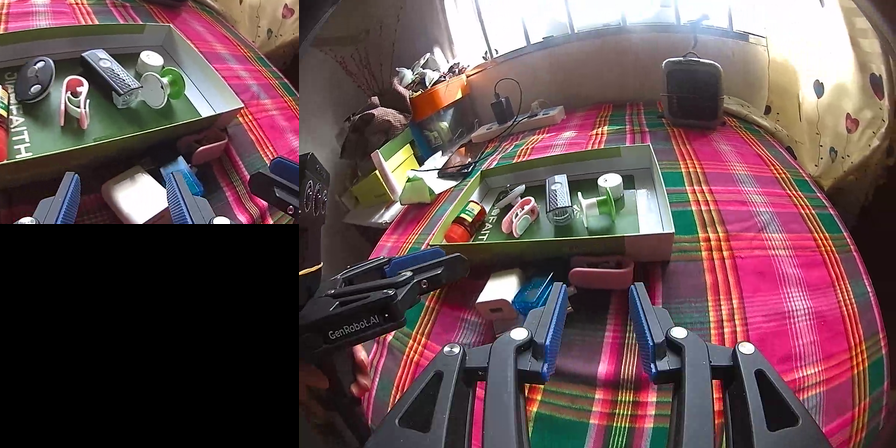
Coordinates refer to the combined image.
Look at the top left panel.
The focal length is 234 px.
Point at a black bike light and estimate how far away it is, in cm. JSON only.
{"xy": [112, 77], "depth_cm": 20.3}
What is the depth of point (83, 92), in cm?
18.9
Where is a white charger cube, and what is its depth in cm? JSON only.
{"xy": [138, 205], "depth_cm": 13.1}
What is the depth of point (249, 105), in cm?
26.9
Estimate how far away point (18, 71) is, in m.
0.213
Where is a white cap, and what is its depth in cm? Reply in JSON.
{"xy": [150, 61], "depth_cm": 24.0}
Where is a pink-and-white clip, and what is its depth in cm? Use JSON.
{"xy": [74, 103], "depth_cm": 18.6}
